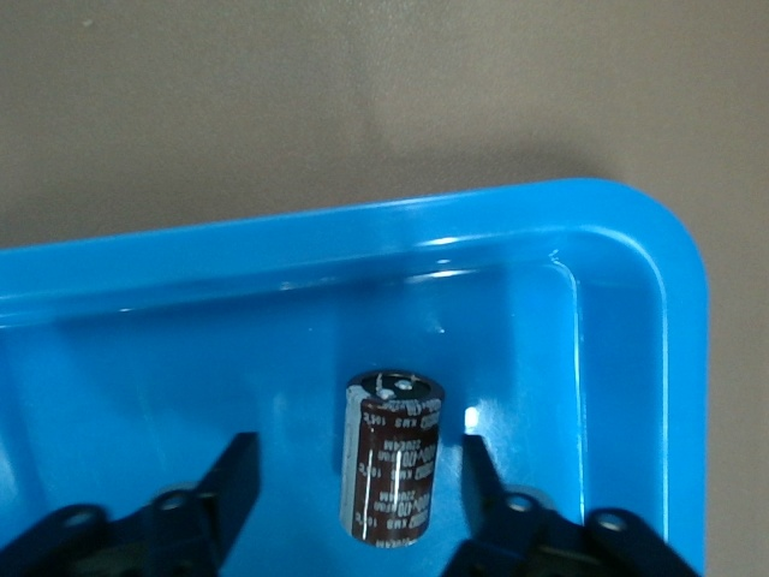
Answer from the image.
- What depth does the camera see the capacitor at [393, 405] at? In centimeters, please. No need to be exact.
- Its depth is about 13 centimeters.
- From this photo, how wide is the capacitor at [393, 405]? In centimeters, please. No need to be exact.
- Something like 3 centimeters.
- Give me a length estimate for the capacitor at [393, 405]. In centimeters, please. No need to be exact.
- Estimated 5 centimeters.
